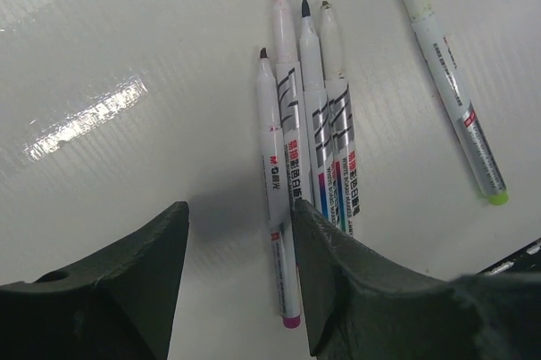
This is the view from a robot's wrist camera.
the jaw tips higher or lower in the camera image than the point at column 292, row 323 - higher
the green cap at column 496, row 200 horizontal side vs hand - right
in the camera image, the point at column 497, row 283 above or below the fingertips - below
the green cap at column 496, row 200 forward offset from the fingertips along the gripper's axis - 1.2 centimetres
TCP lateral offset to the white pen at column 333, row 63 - 3.9 centimetres right
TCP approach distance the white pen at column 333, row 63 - 4.0 centimetres
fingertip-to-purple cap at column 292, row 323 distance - 6.8 centimetres
